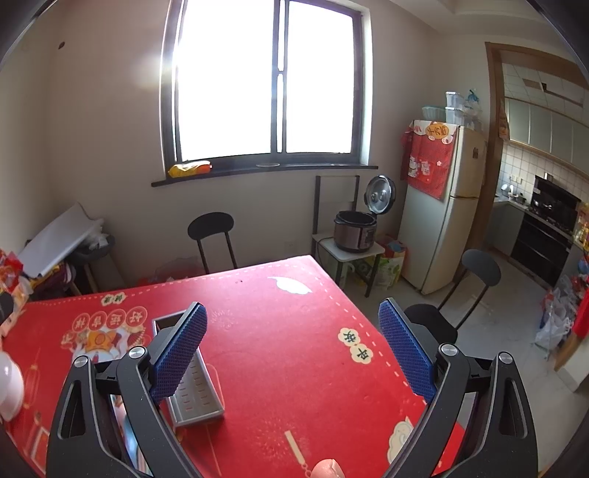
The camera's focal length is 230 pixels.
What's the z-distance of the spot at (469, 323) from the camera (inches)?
~53.0 inches.
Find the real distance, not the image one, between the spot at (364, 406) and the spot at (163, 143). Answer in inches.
~57.3 inches.
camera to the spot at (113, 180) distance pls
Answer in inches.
~38.7 inches.
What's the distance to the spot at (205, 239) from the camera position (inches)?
~53.9 inches.
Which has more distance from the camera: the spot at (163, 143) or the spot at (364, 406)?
The spot at (163, 143).
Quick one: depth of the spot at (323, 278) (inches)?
~27.5 inches.
